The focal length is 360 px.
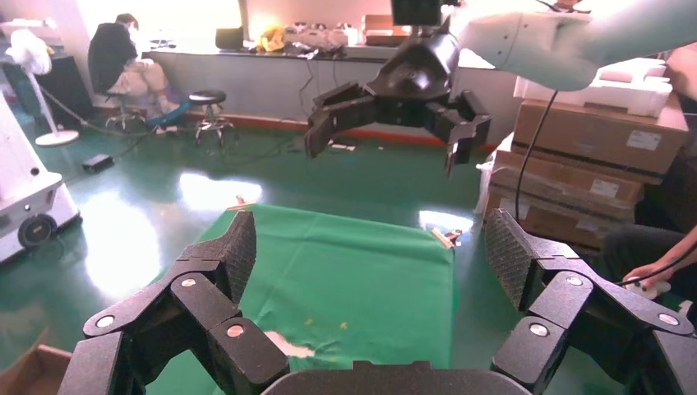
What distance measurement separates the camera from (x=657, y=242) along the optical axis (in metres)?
1.01

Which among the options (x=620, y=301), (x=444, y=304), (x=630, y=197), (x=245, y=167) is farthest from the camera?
(x=245, y=167)

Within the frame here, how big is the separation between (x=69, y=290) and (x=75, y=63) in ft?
10.91

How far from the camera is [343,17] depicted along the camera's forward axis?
3461mm

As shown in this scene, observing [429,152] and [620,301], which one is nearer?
[620,301]

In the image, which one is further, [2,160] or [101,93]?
[101,93]

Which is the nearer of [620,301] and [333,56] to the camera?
[620,301]

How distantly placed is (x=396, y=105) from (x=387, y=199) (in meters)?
2.37

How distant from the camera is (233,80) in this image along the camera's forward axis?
378.5 cm

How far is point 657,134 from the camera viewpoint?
156.9cm

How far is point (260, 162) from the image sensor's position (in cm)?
321.6

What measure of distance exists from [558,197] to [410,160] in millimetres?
1494

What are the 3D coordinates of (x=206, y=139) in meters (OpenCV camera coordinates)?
(-1.454, -0.637, 3.638)

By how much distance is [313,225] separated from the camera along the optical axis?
92.6cm

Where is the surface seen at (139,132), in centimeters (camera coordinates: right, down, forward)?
(-223.3, -74.3, 377.8)

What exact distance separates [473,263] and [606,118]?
0.97 meters

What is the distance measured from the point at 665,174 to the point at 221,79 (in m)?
3.77

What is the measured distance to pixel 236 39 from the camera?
365.0 cm

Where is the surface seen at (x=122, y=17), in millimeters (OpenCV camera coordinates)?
(-2421, -1970, 3786)

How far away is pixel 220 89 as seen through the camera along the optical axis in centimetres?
387.6

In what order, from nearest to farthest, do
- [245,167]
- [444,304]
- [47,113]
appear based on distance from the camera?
[444,304]
[245,167]
[47,113]

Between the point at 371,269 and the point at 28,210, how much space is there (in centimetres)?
234.0

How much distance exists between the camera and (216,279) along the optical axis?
4.57 inches
